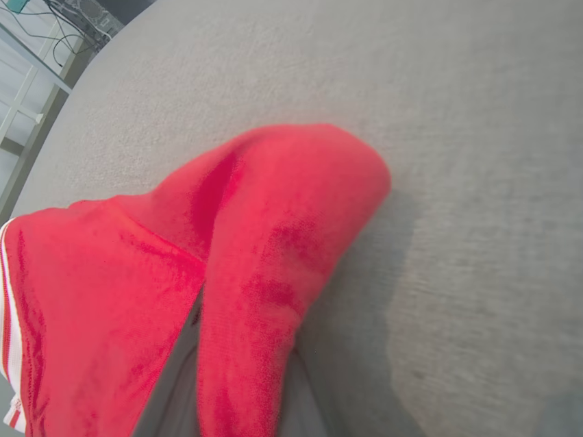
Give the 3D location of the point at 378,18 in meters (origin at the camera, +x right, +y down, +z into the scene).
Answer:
(0.037, -0.086, 0.151)

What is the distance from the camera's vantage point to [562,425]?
76 millimetres

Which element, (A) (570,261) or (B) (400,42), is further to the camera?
(B) (400,42)

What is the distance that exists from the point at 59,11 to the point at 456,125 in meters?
1.246

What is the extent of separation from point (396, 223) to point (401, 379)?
0.145ft

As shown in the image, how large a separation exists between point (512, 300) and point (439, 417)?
0.033m

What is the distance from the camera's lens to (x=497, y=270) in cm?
9.2

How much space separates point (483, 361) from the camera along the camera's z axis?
0.286 feet

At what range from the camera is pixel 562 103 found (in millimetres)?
98

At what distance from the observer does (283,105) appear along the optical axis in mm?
161

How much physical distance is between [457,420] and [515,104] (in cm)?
8.6

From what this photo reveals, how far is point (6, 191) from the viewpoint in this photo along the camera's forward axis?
4.013ft

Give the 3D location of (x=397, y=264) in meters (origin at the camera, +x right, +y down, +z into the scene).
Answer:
(0.031, 0.014, 0.106)

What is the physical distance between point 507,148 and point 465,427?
0.073 meters

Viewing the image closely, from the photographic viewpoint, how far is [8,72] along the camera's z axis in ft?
3.974

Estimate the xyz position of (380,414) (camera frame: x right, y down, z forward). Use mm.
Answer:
(24, 53, 95)

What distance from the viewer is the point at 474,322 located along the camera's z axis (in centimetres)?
9.1

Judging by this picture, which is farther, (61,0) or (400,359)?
(61,0)

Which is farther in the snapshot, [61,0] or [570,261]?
[61,0]

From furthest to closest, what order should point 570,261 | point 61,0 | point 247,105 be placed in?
point 61,0
point 247,105
point 570,261

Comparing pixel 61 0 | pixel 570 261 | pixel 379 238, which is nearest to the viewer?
pixel 570 261

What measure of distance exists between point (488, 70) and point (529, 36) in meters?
0.014

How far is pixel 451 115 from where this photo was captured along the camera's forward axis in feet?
0.375
